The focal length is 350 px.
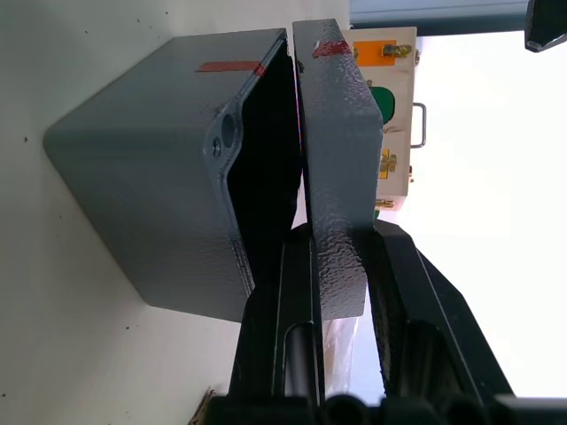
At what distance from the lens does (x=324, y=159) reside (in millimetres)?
79

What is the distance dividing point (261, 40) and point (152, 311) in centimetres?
9.9

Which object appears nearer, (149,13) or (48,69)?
(48,69)

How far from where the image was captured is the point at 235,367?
0.060m

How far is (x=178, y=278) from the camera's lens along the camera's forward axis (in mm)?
98

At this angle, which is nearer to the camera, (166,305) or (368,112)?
(368,112)

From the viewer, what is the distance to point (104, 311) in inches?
3.80

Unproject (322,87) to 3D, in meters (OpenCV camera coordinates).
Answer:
(0.009, -0.029, 0.084)

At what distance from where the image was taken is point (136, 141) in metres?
0.068

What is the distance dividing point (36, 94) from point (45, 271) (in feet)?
0.126

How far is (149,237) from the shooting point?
0.286ft

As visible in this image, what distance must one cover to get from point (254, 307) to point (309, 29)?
97 millimetres

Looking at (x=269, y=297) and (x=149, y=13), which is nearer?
(x=269, y=297)

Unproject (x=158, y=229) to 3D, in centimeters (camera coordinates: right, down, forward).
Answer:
(-3.0, 0.5, 8.4)

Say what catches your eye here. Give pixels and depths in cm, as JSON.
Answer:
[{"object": "lid", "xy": [332, 133], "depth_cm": 7.5}]

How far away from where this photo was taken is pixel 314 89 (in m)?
0.084

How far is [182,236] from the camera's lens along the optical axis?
0.084 meters
